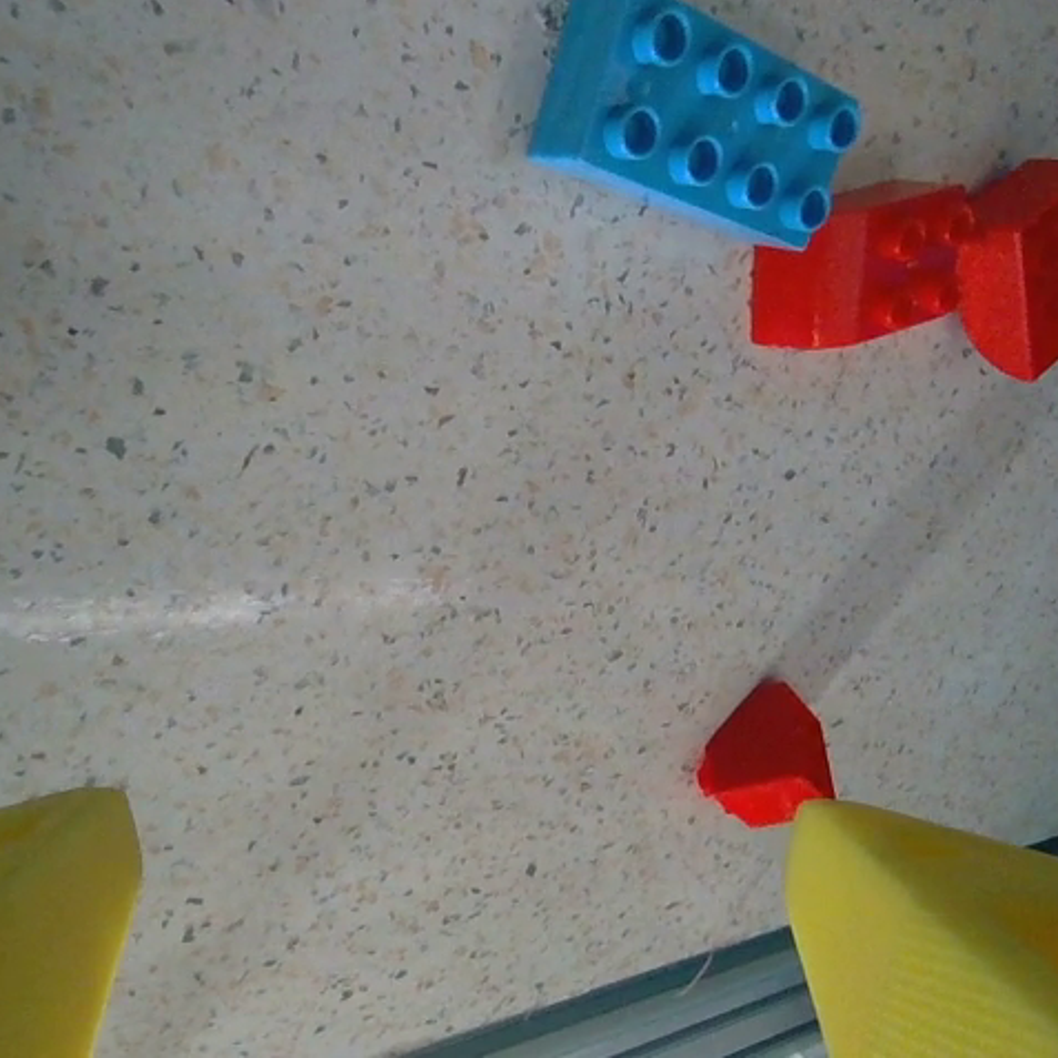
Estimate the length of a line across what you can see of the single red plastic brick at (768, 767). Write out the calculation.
True span: about 4.1 cm
Opposite edges: (726, 810), (817, 719)
Span in the image = sqrt((817 - 726)^2 + (810 - 719)^2) = 129 px
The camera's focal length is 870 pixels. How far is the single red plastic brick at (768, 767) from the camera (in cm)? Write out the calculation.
Depth = focal length * true span / span in the image = 870 * 4.1 / 129 = 27.7 cm
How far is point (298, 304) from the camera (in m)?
0.162
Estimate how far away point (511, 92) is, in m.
0.165
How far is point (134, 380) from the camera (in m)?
0.155
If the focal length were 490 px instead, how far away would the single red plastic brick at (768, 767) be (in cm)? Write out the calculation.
Depth = focal length * true span / span in the image = 490 * 4.1 / 129 = 15.6 cm
